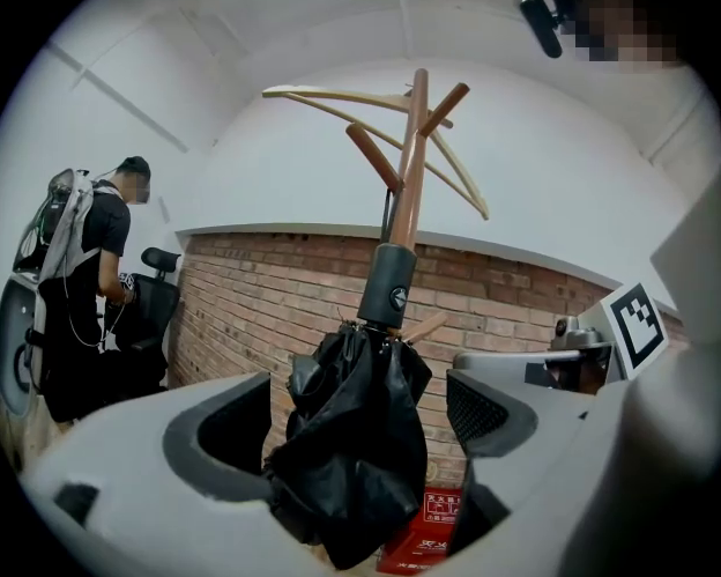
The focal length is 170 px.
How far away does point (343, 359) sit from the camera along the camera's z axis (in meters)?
0.104

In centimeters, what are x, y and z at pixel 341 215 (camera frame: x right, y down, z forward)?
(-6.4, -24.2, 55.3)

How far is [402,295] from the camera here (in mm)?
121

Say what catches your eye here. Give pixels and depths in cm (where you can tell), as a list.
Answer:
- folded black umbrella (357,457)
- wooden coat stand (411,168): 17.5 cm
- red box (438,538)
- backpack (69,231)

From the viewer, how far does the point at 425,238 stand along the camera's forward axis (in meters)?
0.519

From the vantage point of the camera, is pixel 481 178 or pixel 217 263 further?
pixel 217 263

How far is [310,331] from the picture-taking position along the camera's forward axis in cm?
66.1

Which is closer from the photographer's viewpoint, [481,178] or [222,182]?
[481,178]

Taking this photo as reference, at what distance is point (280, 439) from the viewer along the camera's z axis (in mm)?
612

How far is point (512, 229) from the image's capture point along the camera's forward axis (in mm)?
414

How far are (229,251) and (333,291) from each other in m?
0.736

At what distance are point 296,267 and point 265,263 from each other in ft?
0.636

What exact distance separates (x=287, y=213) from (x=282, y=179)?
8.33 inches

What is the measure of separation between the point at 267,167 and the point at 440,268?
0.952m

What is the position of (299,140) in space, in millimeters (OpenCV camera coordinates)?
(-313, -758, 711)

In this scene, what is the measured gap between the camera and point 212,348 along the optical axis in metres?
0.802

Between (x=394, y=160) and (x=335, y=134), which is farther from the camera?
(x=335, y=134)

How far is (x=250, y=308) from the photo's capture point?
2.497ft
